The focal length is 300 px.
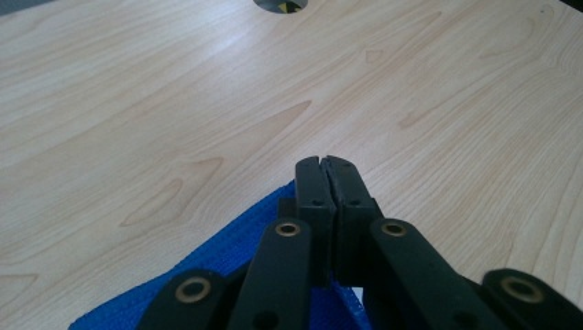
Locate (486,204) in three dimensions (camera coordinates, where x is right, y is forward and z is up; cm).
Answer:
(11.7, 17.9, -2.4)

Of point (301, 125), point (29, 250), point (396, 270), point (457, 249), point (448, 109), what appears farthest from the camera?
point (448, 109)

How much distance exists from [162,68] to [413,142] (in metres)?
0.175

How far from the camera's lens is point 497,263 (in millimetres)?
161

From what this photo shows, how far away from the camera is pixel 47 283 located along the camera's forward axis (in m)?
0.132

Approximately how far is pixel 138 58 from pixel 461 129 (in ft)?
0.750

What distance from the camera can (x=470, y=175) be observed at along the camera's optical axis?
18.8 centimetres

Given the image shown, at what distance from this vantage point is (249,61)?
215mm

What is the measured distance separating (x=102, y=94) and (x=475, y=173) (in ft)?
0.790

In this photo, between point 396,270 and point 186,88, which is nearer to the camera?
point 396,270

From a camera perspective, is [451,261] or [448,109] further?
[448,109]

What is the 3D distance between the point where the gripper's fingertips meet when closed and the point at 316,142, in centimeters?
7.6

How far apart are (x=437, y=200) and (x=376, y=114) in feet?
0.224

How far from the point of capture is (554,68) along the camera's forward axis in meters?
0.254

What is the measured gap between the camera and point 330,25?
24.7 cm

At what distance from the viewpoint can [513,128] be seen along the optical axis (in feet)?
0.700

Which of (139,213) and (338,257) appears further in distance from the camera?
(139,213)

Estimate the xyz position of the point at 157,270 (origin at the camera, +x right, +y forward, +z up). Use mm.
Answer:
(-63, 140, -49)

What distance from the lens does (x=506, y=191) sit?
7.30 inches

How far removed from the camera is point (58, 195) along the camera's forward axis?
15.2cm

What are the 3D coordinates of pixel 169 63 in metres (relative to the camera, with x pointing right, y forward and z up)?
(-0.084, 0.205, 0.070)

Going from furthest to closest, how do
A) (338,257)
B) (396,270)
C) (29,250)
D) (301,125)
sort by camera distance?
(301,125)
(29,250)
(338,257)
(396,270)

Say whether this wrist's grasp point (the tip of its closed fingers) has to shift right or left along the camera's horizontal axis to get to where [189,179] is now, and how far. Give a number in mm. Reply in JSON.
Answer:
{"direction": "left", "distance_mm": 66}

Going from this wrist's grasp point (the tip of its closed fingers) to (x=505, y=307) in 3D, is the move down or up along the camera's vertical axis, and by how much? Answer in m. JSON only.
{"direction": "down", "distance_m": 0.018}

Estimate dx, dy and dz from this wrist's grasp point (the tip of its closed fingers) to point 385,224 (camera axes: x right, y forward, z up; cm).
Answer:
(1.4, -3.9, -0.7)

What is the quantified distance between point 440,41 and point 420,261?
0.824ft

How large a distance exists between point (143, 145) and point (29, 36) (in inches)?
4.89
